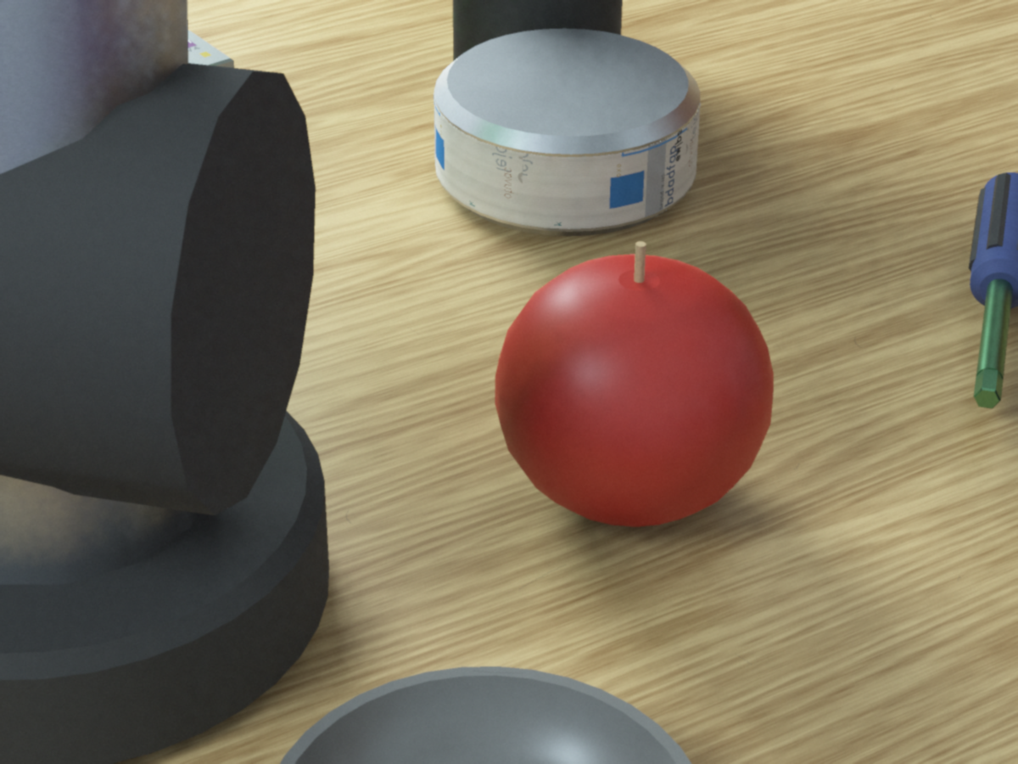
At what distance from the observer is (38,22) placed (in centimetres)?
40.7

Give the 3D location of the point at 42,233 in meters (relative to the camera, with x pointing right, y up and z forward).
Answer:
(-0.091, 0.029, 0.413)

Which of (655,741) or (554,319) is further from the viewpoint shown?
(554,319)

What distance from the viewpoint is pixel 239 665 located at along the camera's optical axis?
1.549 ft

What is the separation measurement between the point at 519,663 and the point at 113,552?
99 mm

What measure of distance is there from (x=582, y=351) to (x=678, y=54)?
0.957ft

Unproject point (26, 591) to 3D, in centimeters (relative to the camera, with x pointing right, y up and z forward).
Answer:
(-10.6, -4.6, 46.5)

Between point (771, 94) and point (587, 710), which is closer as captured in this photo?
point (587, 710)

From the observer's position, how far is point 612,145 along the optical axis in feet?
2.114

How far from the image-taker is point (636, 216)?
26.01 inches

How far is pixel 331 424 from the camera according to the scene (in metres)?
0.579

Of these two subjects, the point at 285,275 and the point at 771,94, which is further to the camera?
the point at 771,94

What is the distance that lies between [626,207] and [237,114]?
245mm

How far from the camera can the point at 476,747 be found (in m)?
0.464

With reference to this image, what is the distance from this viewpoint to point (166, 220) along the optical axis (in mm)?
409

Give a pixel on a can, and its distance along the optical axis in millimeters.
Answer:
(566, 132), 646 millimeters

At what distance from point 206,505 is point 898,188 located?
0.324 metres

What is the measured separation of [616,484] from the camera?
0.510 metres
